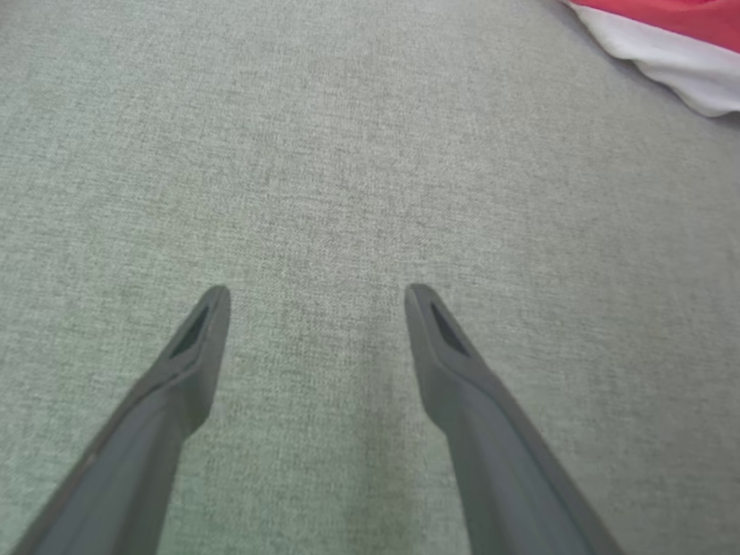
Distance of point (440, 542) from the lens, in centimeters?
11.1 centimeters
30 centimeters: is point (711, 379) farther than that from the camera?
no
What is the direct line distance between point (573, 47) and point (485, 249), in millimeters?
176 millimeters
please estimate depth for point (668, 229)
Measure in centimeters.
18.5 centimeters
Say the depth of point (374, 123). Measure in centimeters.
17.8 centimeters
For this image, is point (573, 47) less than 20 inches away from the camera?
yes
